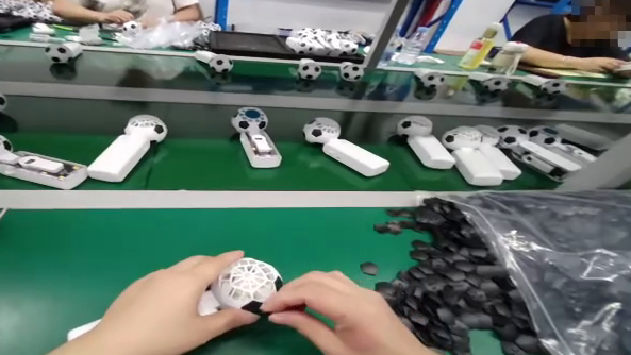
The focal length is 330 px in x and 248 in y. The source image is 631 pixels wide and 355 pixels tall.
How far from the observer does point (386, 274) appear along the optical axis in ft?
1.282

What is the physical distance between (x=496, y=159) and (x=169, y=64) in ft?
3.382

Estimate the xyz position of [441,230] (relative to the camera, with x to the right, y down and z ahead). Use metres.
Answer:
(0.154, 0.089, 0.470)

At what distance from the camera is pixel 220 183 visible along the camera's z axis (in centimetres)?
50.0

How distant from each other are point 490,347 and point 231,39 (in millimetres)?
1357

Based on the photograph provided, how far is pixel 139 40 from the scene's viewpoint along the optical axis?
0.953 metres

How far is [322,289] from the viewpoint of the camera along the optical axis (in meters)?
0.240

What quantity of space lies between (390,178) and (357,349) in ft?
1.431

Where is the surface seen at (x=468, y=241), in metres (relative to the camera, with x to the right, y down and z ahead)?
(0.176, 0.102, 0.448)

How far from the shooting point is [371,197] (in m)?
0.468

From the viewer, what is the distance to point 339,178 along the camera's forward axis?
1.969 feet

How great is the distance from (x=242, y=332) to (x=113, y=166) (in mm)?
309

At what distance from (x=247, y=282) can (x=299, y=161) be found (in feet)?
1.226

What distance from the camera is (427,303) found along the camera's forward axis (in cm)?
36.3

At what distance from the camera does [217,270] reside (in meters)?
0.261

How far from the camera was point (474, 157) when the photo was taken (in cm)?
65.5

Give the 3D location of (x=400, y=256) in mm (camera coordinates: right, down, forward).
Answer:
(94, 122, 420)
